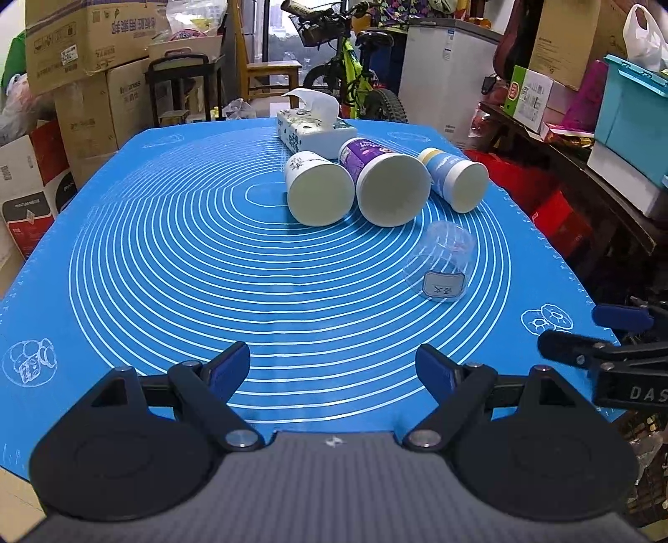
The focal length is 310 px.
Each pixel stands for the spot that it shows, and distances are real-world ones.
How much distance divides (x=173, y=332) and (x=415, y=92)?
1.758m

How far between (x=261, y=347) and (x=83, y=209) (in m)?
0.344

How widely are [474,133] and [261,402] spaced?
142.4cm

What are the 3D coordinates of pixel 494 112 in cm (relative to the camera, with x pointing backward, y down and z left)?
(-100.6, -63.9, -63.4)

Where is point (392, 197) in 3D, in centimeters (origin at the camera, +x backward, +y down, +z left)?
(-30.4, -7.6, -5.7)

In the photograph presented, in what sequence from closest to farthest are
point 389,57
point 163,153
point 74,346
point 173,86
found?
point 74,346 < point 163,153 < point 173,86 < point 389,57

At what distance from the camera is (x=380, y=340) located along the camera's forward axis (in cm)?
22.1

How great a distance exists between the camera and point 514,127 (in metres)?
0.886

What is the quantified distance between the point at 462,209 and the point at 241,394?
1.050ft

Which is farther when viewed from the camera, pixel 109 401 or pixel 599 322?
pixel 599 322

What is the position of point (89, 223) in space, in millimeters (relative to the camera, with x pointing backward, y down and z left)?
(-296, -62, 307)

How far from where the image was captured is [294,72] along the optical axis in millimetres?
1598

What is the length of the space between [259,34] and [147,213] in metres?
2.885

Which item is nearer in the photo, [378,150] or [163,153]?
[378,150]

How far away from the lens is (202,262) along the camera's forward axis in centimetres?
26.6

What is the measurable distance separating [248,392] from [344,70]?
146.4 centimetres

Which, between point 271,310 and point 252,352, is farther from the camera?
point 271,310

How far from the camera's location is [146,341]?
19.9 centimetres

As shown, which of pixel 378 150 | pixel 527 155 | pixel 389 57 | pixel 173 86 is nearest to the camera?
pixel 378 150

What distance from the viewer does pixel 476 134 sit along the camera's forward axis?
3.936ft

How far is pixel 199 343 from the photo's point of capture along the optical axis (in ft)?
0.671

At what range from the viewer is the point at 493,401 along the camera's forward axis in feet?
0.290

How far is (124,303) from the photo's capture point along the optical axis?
22.1 cm
